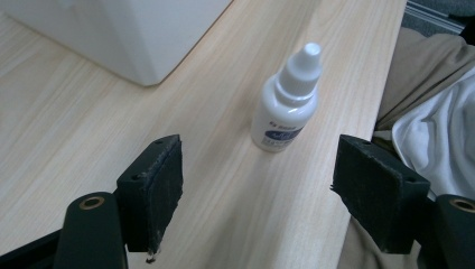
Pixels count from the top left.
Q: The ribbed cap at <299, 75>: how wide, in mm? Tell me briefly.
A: For the ribbed cap at <299, 75>, the width is 15 mm.
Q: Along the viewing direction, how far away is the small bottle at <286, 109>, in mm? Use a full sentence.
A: From the lens, the small bottle at <286, 109> is about 121 mm away.
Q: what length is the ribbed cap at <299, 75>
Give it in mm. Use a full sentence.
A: Based on the photo, the length of the ribbed cap at <299, 75> is estimated at 24 mm.
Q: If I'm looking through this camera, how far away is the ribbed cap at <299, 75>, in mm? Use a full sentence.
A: Seen from the camera, the ribbed cap at <299, 75> lies at a depth of 103 mm.
